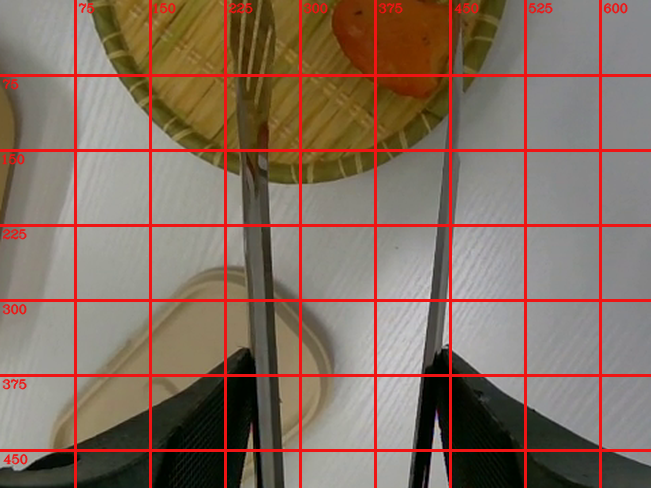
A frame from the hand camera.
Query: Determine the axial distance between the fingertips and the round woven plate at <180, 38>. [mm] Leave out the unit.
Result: 156
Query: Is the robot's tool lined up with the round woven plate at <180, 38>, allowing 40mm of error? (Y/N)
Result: N
